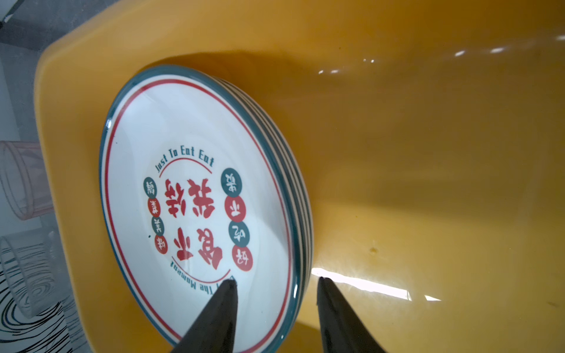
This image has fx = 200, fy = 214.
lateral correction for the yellow-orange plastic bin seen at (428, 153):
right
the yellow-orange plastic bin seen at (428, 153) offset from the fingertips along pointing direction:
3.4 cm
